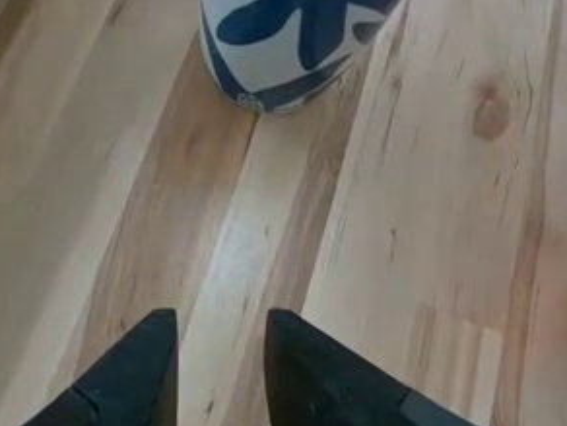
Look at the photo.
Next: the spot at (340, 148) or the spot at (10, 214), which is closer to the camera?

the spot at (10, 214)

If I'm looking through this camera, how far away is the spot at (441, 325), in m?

about 0.288 meters

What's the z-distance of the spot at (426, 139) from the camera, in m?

about 0.322 meters

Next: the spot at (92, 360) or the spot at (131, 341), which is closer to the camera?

the spot at (131, 341)

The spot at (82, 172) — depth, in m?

about 0.271 meters

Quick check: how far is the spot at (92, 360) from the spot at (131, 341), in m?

about 0.171 meters

